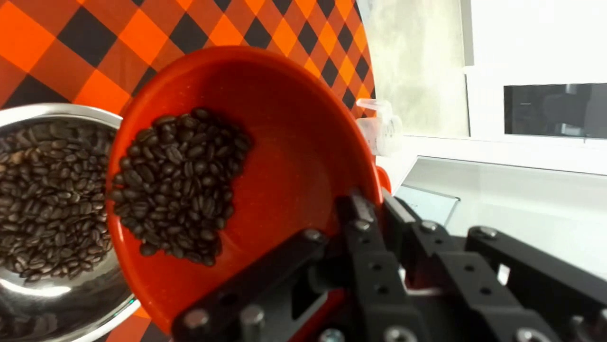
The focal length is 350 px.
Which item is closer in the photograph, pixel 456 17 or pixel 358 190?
pixel 358 190

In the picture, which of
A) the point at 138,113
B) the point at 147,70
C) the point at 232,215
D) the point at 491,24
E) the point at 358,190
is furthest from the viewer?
the point at 491,24

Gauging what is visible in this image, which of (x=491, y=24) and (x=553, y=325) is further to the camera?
(x=491, y=24)

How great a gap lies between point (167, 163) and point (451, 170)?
1.84 m

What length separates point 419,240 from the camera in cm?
11.9

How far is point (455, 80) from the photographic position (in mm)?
3159

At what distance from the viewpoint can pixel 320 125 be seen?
0.602ft

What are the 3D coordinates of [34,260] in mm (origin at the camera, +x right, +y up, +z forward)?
(-237, -78, 308)

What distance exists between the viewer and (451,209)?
1.65 metres

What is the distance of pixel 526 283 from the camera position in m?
0.11

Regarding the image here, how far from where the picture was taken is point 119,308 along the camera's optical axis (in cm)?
31.5

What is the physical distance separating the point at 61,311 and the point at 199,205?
0.711 feet

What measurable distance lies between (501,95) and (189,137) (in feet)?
11.70

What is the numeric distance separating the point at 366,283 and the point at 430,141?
1.97 metres

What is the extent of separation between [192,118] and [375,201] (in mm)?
116

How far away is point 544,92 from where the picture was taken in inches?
120.79

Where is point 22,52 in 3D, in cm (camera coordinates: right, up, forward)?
(-23.8, 10.1, 29.7)

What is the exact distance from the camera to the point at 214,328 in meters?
0.08

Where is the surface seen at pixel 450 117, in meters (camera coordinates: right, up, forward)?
(1.341, 0.490, 3.172)

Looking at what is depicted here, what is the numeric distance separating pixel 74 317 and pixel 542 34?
336.3 cm

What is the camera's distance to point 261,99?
194 millimetres

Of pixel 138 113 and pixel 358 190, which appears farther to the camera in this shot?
pixel 138 113

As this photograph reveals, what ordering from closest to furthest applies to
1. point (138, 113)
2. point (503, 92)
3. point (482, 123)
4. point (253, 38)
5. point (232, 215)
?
point (138, 113)
point (232, 215)
point (253, 38)
point (503, 92)
point (482, 123)
